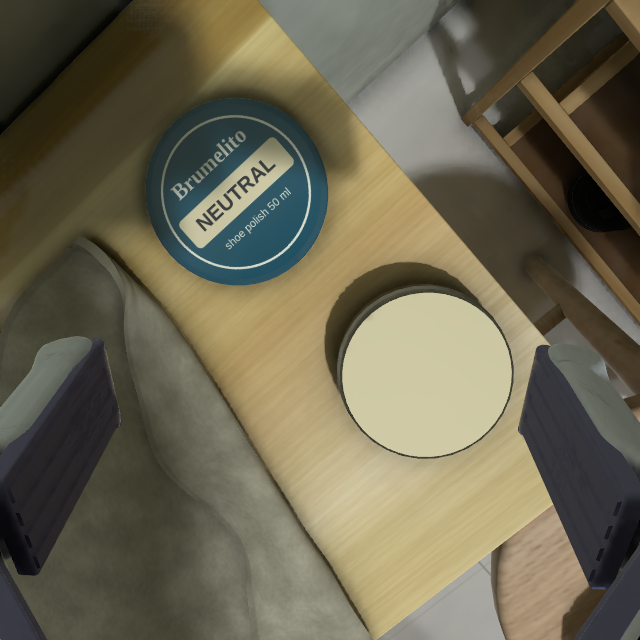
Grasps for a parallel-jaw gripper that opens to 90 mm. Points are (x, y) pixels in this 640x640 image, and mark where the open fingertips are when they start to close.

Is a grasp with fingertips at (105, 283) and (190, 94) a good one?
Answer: No

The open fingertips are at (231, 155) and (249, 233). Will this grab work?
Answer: No

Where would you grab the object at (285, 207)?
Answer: [[199, 289], [280, 95]]

